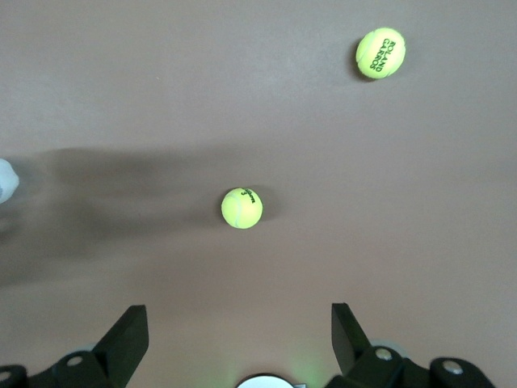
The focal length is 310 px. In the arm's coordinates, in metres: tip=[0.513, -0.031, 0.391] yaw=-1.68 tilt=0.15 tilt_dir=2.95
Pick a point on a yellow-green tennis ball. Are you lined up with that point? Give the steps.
Yellow-green tennis ball: pixel (381, 50)
Going straight down, the gripper lands at: (254, 169)
Gap right in the picture: about 0.180 m
Gap up in the picture: about 0.179 m
Picture right, in the arm's axes = (cos(yaw), sin(yaw)) = (cos(-1.68), sin(-1.68)) = (-0.109, -0.994)
Picture up, in the arm's axes = (-sin(yaw), cos(yaw)) = (0.994, -0.109)
Move = gap right * picture right + gap up * picture up = 0.180 * (-0.109, -0.994) + 0.179 * (0.994, -0.109) = (0.158, -0.198) m
Goal = tip + move = (0.513, -0.031) + (0.158, -0.198) = (0.671, -0.229) m
Distance to move = sqrt(0.158^2 + (-0.198)^2) = 0.253 m
Lined up (within 0.02 m)? 0.253 >= 0.02, so no
